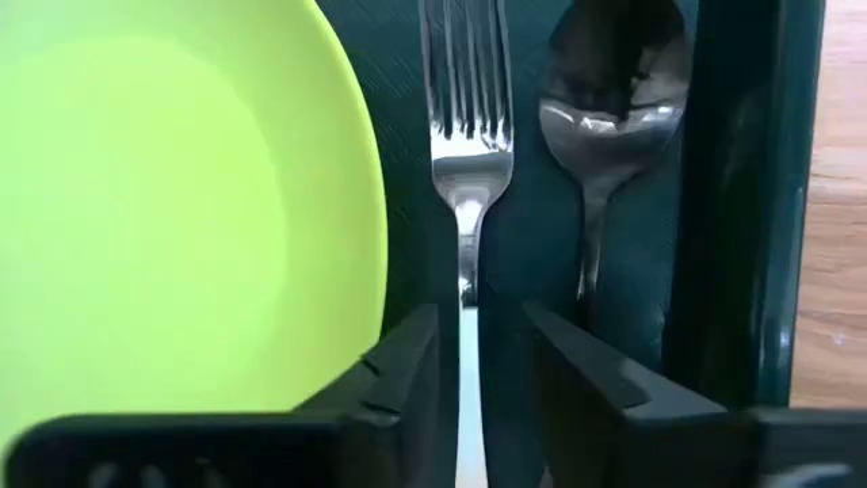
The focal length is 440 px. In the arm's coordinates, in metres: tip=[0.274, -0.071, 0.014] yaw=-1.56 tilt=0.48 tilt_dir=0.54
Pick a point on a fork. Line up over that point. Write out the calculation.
Fork: pixel (465, 38)
Where the gripper would land: (495, 312)
Error right in the picture ≈ -0.008 m
Error up in the picture ≈ 0.083 m
Picture right, in the arm's axes = (cos(yaw), sin(yaw)) = (cos(-1.56), sin(-1.56)) = (0.011, -1.000)
Picture up, in the arm's axes = (-sin(yaw), cos(yaw)) = (1.000, 0.011)
Move = error right · picture right + error up · picture up = -0.008 · (0.011, -1.000) + 0.083 · (1.000, 0.011) = (0.083, 0.009) m
Goal = tip + move = (0.274, -0.071) + (0.083, 0.009) = (0.357, -0.062) m
Distance to move = √(0.083² + 0.009²) = 0.083 m
Lined up to begin with (within 0.02 m)? 0.083 ≥ 0.02, so no
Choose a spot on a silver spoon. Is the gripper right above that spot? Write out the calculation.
Silver spoon: pixel (606, 144)
Where the gripper would land: (495, 312)
Error right in the picture ≈ 0.032 m
Error up in the picture ≈ 0.048 m
Picture right, in the arm's axes = (cos(yaw), sin(yaw)) = (cos(-1.56), sin(-1.56)) = (0.011, -1.000)
Picture up, in the arm's axes = (-sin(yaw), cos(yaw)) = (1.000, 0.011)
Move = error right · picture right + error up · picture up = 0.032 · (0.011, -1.000) + 0.048 · (1.000, 0.011) = (0.048, -0.031) m
Goal = tip + move = (0.274, -0.071) + (0.048, -0.031) = (0.322, -0.102) m
Distance to move = √(0.048² + (-0.031)²) = 0.057 m
Lined up (within 0.02 m)? 0.057 ≥ 0.02, so no
